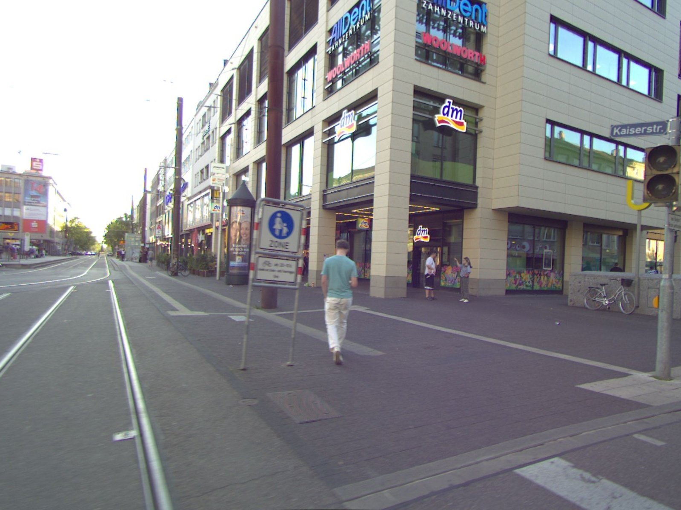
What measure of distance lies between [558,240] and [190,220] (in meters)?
40.2

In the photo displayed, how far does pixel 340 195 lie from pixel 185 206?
38470 mm

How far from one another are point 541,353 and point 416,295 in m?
9.82

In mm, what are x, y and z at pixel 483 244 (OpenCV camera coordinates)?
(6289, -458, 18593)

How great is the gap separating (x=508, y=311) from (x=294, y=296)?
25.0 feet

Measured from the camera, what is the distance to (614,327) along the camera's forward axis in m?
11.8

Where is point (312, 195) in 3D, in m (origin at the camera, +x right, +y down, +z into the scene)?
(-1.48, -2.93, 21.60)

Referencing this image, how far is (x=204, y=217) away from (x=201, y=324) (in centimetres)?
3640

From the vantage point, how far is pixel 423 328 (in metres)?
9.77

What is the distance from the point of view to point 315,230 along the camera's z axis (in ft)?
69.1

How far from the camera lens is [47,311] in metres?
9.93

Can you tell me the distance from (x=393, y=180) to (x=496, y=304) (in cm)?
586

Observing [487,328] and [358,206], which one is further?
[358,206]

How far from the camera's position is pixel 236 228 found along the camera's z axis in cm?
2205

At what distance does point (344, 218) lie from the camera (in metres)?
26.9

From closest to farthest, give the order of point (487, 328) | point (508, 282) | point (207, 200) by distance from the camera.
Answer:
point (487, 328) < point (508, 282) < point (207, 200)

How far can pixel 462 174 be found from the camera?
66.5 ft

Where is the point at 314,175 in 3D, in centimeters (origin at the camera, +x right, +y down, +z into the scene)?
(-132, -388, 2135)

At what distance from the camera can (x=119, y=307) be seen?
435 inches

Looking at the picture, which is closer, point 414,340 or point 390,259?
point 414,340

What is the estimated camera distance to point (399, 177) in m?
16.2

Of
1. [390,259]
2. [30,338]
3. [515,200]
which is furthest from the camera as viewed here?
[515,200]

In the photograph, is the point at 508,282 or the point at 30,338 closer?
the point at 30,338
